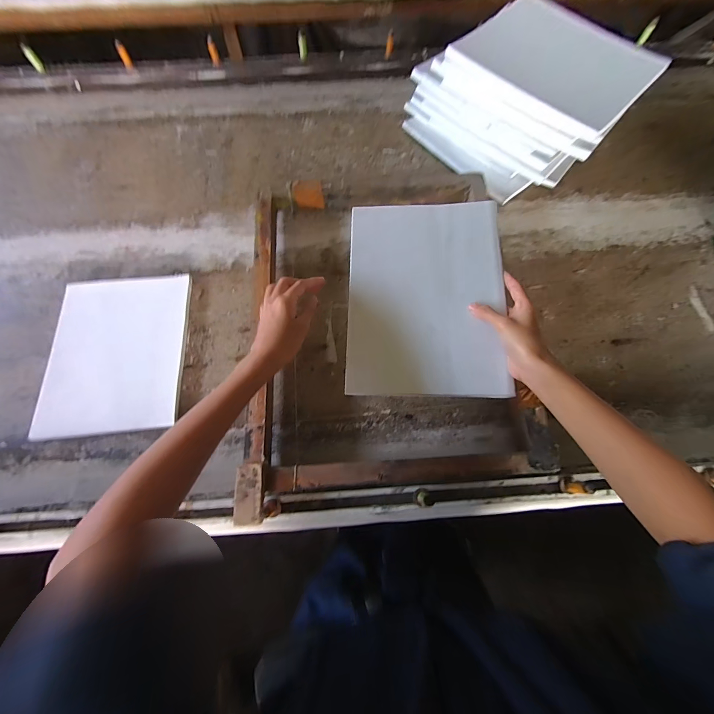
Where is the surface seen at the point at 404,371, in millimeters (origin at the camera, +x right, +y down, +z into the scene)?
(62, 19, 407)

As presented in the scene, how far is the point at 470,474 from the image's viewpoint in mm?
397

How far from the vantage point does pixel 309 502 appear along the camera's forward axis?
405 millimetres

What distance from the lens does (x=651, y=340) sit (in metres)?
0.494

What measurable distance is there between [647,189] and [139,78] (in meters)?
1.081

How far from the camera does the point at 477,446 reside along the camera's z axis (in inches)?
17.72

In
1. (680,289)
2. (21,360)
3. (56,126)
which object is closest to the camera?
(21,360)

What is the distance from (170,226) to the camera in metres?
0.578

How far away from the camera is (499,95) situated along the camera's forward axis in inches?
19.45

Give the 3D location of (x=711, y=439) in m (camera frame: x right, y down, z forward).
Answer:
(0.523, 0.122, 0.458)

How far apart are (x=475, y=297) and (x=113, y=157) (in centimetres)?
75.9

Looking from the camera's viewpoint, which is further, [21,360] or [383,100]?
[383,100]

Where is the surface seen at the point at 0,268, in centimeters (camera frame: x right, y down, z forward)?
(-62.3, -15.4, 54.3)

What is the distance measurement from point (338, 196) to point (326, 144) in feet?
0.623

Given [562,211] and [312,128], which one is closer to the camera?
[562,211]

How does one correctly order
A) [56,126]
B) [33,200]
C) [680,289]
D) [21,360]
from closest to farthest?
[21,360], [680,289], [33,200], [56,126]

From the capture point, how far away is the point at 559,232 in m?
0.578

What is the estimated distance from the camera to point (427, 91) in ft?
1.836

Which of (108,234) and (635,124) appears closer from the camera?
(108,234)

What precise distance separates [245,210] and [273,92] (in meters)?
0.339

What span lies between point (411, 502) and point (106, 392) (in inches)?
18.34

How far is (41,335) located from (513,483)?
2.420ft

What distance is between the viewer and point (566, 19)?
50.9 cm
